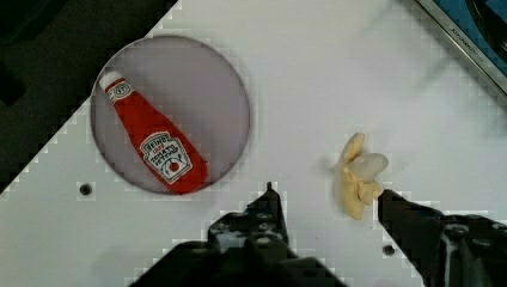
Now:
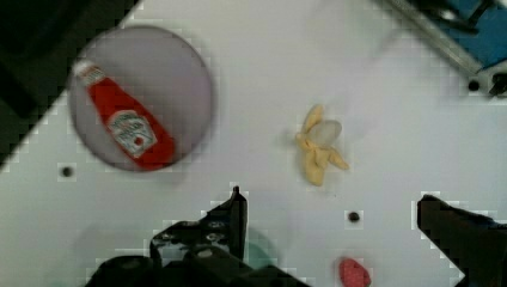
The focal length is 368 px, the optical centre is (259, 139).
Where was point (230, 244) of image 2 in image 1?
on the gripper
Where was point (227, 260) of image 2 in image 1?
on the gripper
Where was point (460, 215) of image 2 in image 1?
on the gripper
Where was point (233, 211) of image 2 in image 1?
on the gripper
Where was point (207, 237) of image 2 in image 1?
on the gripper
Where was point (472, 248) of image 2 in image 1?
on the gripper
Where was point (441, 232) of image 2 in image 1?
on the gripper
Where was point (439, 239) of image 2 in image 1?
on the gripper
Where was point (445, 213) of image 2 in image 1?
on the gripper
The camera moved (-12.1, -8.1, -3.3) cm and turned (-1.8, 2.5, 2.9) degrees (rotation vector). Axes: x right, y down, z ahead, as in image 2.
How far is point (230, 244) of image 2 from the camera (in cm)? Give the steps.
Same point in image 1: it moves with the camera, so can't triangulate
Depth by eye ≈ 11.3 cm
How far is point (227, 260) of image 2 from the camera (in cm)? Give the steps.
Same point in image 1: it moves with the camera, so can't triangulate
Depth by eye ≈ 10.0 cm
